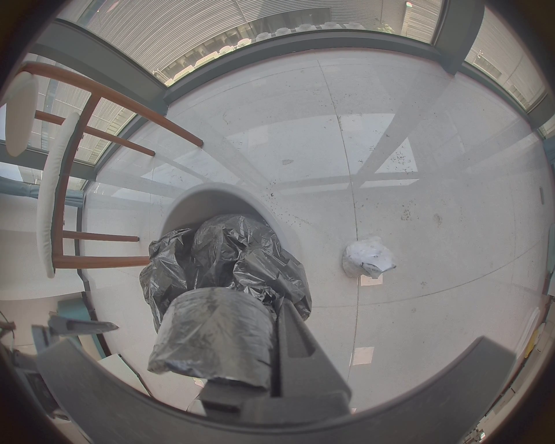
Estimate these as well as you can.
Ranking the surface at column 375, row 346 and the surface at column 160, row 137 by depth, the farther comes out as the surface at column 160, row 137.
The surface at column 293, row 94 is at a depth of 37.8 centimeters.
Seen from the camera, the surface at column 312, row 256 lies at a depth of 36.7 centimeters.
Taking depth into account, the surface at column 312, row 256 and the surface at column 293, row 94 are 48.9 centimeters apart.
